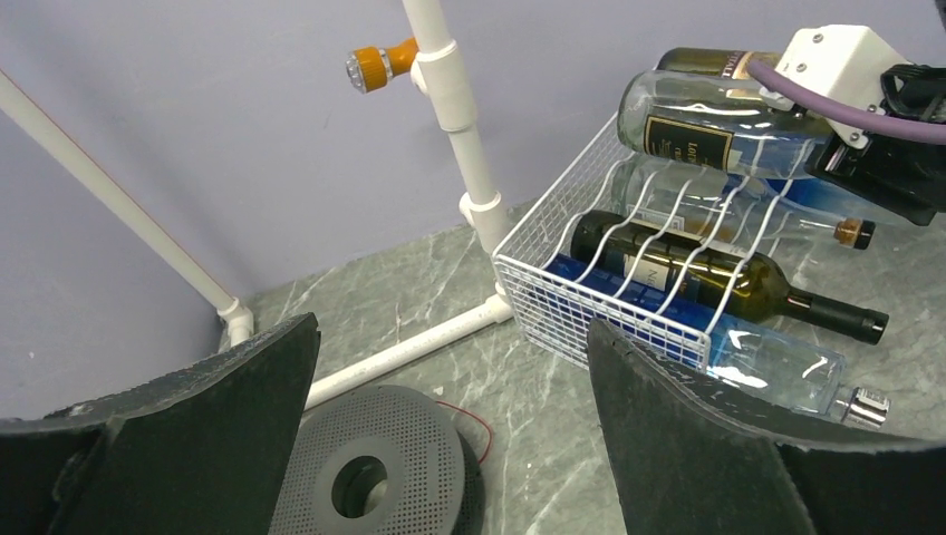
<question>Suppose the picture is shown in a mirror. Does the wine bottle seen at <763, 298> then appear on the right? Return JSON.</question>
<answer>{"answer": "no"}</answer>
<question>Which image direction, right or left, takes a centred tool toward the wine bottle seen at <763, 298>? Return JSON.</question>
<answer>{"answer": "right"}</answer>
